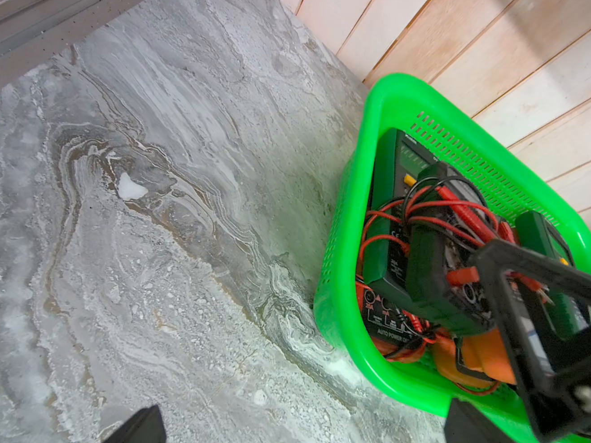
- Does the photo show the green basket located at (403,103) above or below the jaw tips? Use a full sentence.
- In the photo, the green basket located at (403,103) is above the jaw tips.
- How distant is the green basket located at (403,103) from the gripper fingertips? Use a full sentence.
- The green basket located at (403,103) is located 10.7 in from the end effector's fingertips.
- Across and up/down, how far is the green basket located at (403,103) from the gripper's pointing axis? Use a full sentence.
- The sideways and vertical offset from the gripper's axis to the green basket located at (403,103) is 3.6 in to the right and 2.8 in up.
